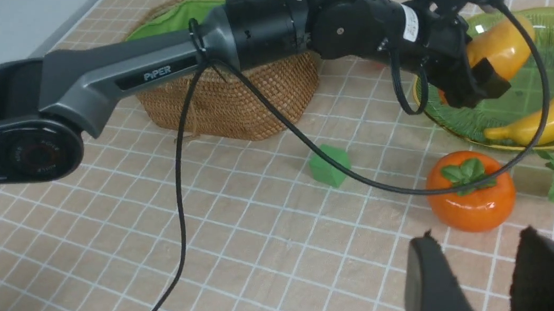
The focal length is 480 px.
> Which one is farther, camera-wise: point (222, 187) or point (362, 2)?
point (222, 187)
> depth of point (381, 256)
about 50.4 cm
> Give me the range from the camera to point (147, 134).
about 76.0 cm
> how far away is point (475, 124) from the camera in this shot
about 57.5 cm
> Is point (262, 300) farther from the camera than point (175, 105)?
no
